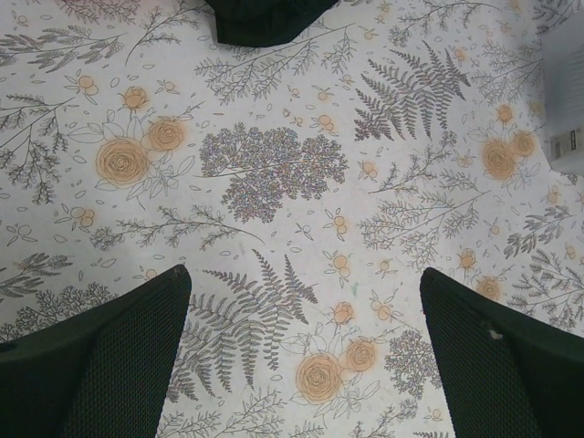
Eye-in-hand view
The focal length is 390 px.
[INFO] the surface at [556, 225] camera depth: 0.408 metres
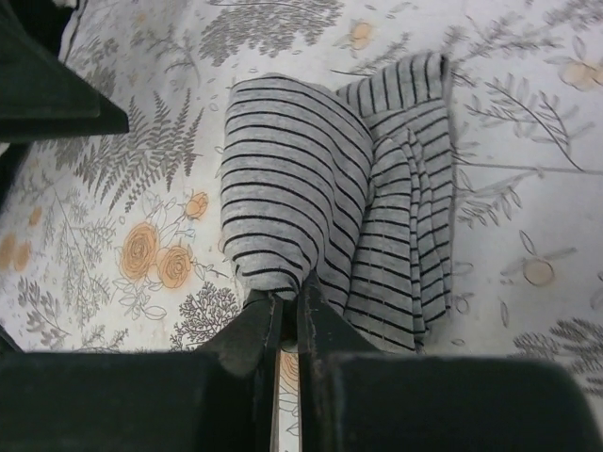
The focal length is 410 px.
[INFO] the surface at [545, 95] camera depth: 0.157 metres
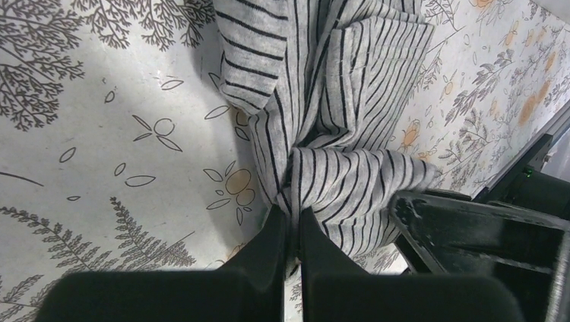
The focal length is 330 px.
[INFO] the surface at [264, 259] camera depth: 0.084 metres
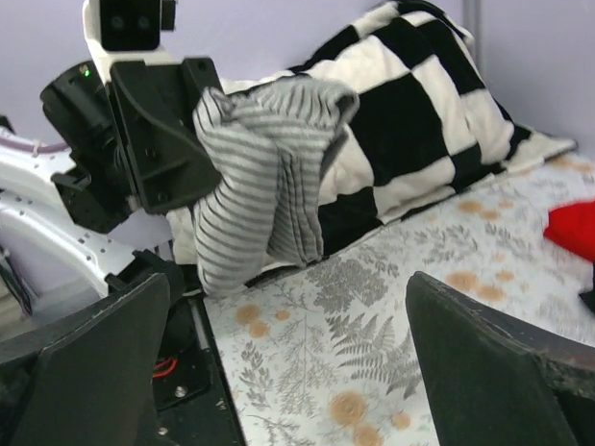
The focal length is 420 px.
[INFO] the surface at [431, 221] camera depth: 0.684 metres
